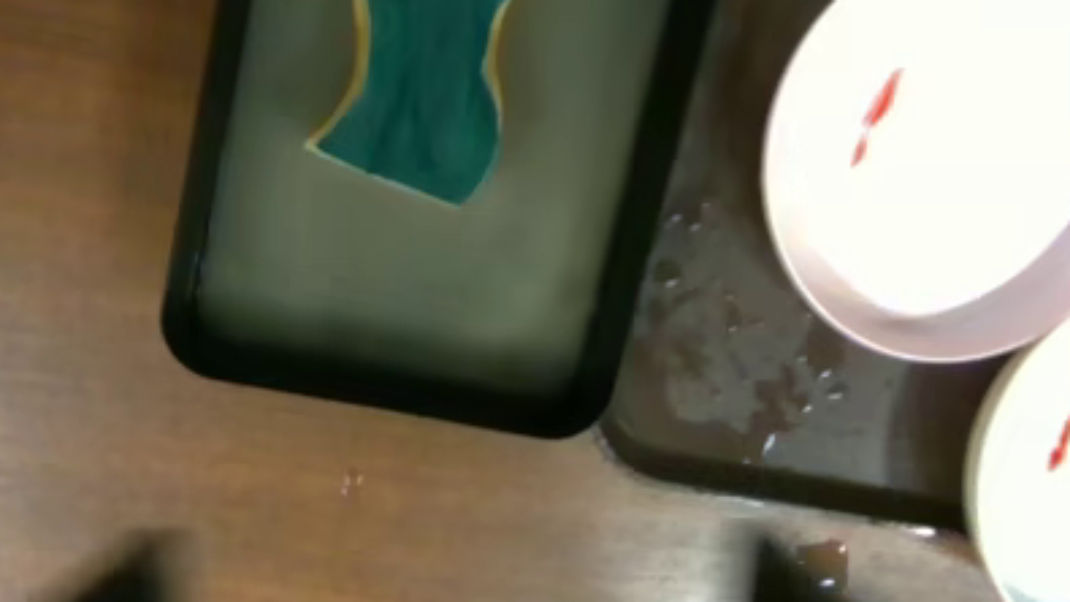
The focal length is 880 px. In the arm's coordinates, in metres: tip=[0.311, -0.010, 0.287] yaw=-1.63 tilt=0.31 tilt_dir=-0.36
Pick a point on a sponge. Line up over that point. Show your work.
Sponge: pixel (426, 33)
Where the gripper would land: (397, 229)
Gap right in the picture ≈ 0.011 m
Gap up in the picture ≈ 0.081 m
Picture right, in the arm's axes = (cos(yaw), sin(yaw)) = (cos(-1.63), sin(-1.63)) = (-0.059, -0.998)
Picture up, in the arm's axes = (-sin(yaw), cos(yaw)) = (0.998, -0.059)
Move = gap right * picture right + gap up * picture up = 0.011 * (-0.059, -0.998) + 0.081 * (0.998, -0.059) = (0.080, -0.016) m
Target = tip + move = (0.311, -0.010) + (0.080, -0.016) = (0.391, -0.026) m
Length of the move = sqrt(0.080^2 + (-0.016)^2) = 0.082 m
Already lined up (within 0.02 m)? 0.082 >= 0.02, so no
